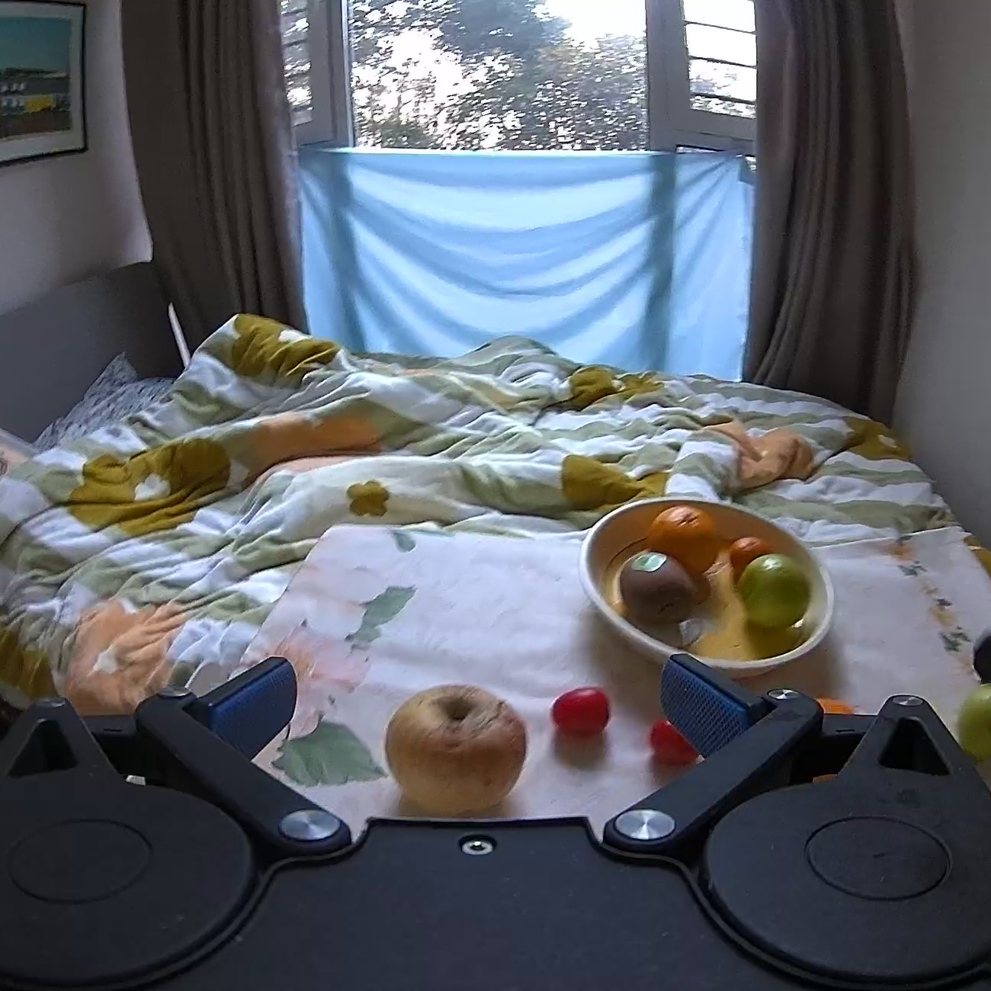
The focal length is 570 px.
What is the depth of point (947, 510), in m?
0.774
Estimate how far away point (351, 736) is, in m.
0.323
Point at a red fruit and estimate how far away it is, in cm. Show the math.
Location: (580, 710)
Edge pixels: (551, 710), (609, 710)
Size in the image = 609 - 551 = 58 px
Real size ≈ 3.4 cm
Distance = focal length × real size / size in the image = 570 × 3.4 / 58 = 33.4 cm
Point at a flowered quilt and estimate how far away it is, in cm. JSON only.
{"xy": [135, 555], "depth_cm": 77.9}
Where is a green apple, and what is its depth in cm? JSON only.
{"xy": [774, 590], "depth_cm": 35.1}
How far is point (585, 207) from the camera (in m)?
1.345
